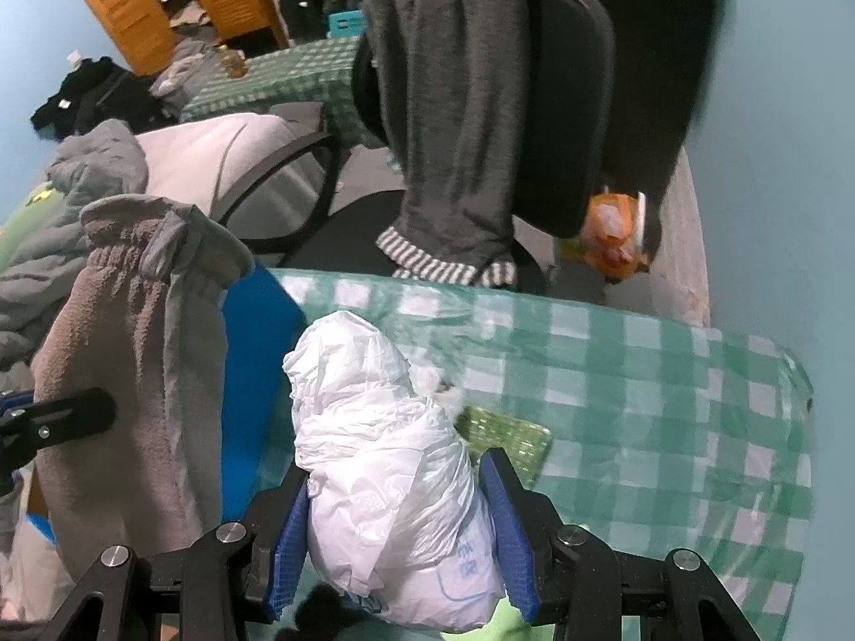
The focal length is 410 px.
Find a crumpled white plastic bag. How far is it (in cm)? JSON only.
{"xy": [391, 477], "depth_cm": 8.9}
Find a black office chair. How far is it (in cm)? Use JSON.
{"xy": [561, 105], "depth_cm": 37.8}
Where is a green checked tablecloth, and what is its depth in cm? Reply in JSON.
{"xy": [646, 405], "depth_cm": 29.1}
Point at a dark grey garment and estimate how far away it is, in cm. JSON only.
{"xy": [450, 105], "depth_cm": 48.9}
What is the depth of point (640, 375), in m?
0.302
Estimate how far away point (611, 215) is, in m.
0.756
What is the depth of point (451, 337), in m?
0.355
